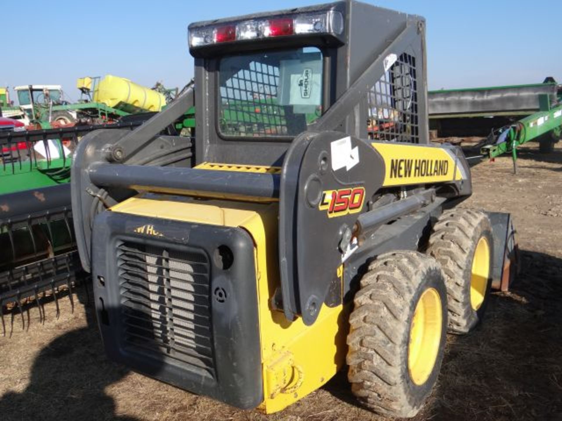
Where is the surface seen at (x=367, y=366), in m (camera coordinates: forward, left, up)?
(2.39, -0.40, -0.72)

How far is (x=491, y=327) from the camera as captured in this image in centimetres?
374

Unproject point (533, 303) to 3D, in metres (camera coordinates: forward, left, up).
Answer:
(4.10, -2.00, -0.74)

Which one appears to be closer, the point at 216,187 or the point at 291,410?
the point at 216,187

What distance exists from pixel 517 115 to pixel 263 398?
11.4m

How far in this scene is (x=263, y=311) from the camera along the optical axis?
7.07 feet

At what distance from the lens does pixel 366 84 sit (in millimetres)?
2551

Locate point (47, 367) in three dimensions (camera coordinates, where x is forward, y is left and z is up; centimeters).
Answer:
(351, 158, -106)

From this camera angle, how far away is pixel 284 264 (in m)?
2.00

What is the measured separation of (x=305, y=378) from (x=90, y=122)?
15072mm

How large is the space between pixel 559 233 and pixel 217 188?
211 inches

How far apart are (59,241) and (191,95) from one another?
7.15 ft

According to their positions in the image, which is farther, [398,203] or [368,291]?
[398,203]

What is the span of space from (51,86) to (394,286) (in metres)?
21.8

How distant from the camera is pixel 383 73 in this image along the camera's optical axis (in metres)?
2.70

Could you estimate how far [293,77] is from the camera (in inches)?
109

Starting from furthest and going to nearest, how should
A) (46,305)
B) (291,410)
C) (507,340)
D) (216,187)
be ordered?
(46,305), (507,340), (291,410), (216,187)

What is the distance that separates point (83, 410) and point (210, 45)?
2.22 m

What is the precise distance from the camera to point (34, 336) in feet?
12.9

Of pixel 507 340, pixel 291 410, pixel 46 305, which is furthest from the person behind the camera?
pixel 46 305

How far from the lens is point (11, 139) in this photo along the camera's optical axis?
175 inches

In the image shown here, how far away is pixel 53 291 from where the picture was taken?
3975mm
